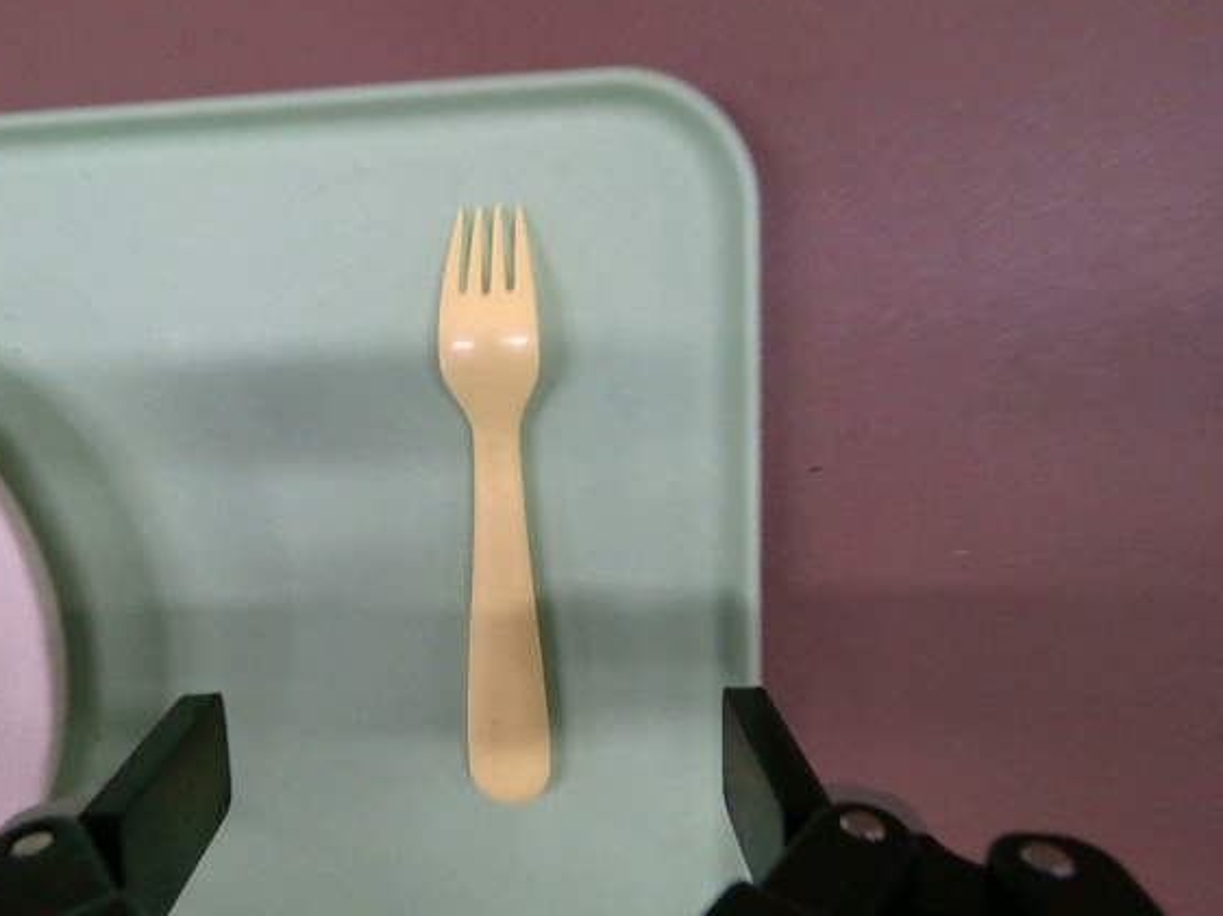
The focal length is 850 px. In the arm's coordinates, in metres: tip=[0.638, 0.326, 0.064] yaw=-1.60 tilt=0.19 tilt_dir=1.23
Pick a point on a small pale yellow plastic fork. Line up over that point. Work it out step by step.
Small pale yellow plastic fork: at (499, 505)
Spot straight below the gripper: (526, 615)
Gap right in the picture ≈ -0.007 m
Gap up in the picture ≈ 0.028 m
Picture right, in the arm's axes = (cos(yaw), sin(yaw)) = (cos(-1.60), sin(-1.60)) = (-0.029, -1.000)
Picture up, in the arm's axes = (-sin(yaw), cos(yaw)) = (1.000, -0.029)
Move = gap right * picture right + gap up * picture up = -0.007 * (-0.029, -1.000) + 0.028 * (1.000, -0.029) = (0.028, 0.006) m
Goal = tip + move = (0.638, 0.326) + (0.028, 0.006) = (0.666, 0.332) m
Length of the move = sqrt(0.028^2 + 0.006^2) = 0.029 m
Already lined up (within 0.02 m)? 0.029 >= 0.02, so no
